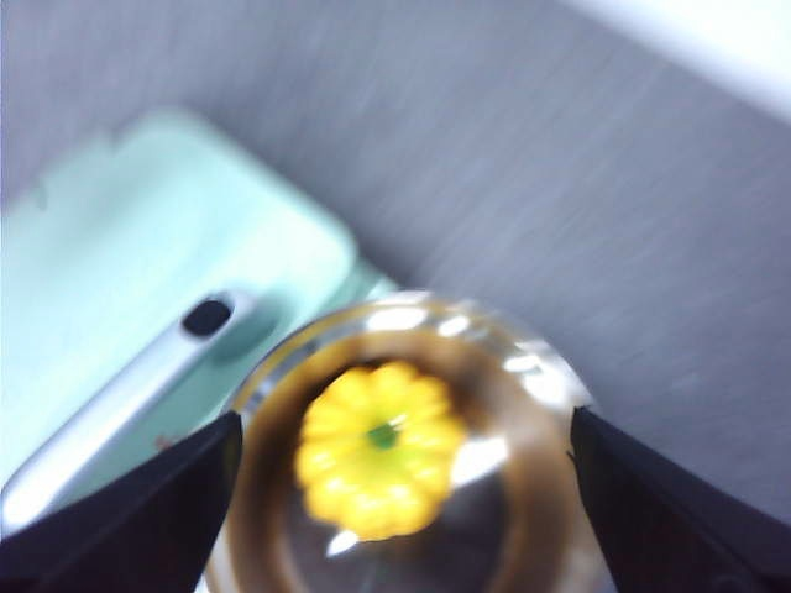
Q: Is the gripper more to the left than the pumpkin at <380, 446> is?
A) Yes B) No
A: B) No
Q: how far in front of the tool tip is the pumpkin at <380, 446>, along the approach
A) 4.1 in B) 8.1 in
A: A) 4.1 in
